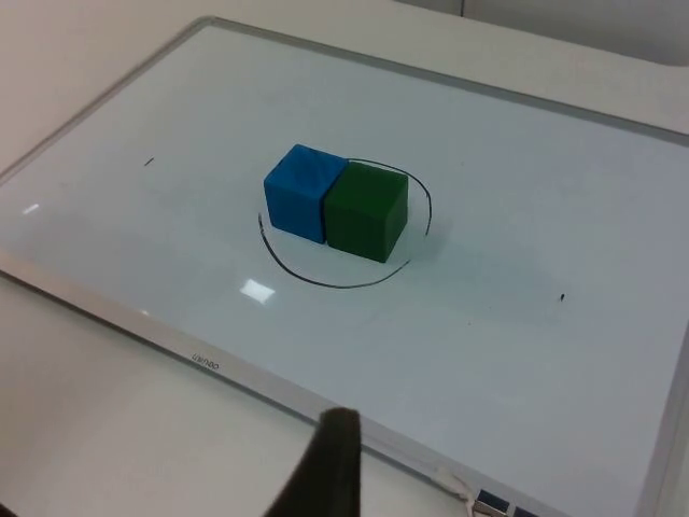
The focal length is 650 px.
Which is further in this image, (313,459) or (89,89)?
(89,89)

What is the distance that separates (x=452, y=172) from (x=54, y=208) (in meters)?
0.342

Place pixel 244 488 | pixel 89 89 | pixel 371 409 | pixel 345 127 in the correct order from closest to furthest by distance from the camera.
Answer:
pixel 244 488, pixel 371 409, pixel 345 127, pixel 89 89

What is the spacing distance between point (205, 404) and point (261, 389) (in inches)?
1.48

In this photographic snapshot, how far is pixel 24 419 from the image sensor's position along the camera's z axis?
434mm

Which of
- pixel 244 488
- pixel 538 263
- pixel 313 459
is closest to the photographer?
pixel 313 459

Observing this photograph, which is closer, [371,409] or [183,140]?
[371,409]

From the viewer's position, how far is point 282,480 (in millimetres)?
395

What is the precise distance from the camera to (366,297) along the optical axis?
47.9 centimetres

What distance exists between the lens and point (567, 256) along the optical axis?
0.493 m

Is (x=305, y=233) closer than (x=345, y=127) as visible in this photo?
Yes

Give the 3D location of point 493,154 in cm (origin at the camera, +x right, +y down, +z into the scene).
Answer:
(13.1, -10.7, 57.3)

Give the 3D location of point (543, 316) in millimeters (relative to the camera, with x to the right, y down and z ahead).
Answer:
(139, 27, 459)

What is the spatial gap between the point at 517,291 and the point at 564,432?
11.1 centimetres

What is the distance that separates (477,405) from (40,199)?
1.348 feet

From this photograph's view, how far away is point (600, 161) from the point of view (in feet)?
1.836

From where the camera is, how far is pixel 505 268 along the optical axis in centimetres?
48.8

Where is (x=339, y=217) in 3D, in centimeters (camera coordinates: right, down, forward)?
(-0.3, -4.4, 47.9)

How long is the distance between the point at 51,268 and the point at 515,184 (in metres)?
0.380

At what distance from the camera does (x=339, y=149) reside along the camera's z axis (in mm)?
592

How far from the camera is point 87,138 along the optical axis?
2.065 ft

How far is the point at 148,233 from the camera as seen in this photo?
53.8 cm

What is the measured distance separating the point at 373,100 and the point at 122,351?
1.103ft
